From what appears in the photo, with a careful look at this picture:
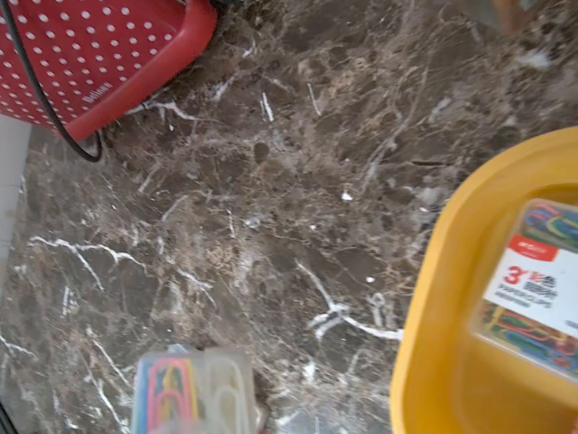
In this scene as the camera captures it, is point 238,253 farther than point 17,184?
No

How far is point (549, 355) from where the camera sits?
8.33 inches

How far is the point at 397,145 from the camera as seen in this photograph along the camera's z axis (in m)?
0.288

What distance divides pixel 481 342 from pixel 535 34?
15.8cm

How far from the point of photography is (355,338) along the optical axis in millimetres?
282

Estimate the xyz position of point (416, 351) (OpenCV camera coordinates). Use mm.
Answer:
(57, 60, 200)

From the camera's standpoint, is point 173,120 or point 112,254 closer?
point 173,120

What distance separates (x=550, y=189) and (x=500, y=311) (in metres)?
0.057

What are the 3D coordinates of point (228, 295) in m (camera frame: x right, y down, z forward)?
(-0.055, 0.065, 0.339)

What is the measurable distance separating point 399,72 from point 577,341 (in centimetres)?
17.5

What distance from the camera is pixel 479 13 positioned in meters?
0.262

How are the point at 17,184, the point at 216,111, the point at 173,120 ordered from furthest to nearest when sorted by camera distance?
1. the point at 17,184
2. the point at 173,120
3. the point at 216,111

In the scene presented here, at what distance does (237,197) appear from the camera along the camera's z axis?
348 mm

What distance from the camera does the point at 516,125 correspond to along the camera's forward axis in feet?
0.845

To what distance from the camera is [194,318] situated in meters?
0.356

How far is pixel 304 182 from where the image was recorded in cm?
31.8

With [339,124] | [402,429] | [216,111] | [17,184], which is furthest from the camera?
[17,184]

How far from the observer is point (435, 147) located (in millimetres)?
277

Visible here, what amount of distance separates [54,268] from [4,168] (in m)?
0.261

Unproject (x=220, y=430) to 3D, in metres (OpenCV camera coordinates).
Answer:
(-0.012, 0.035, 0.065)

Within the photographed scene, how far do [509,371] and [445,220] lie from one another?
9.2 cm

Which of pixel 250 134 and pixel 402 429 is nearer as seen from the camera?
pixel 402 429

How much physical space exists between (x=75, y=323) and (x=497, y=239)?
0.460 metres
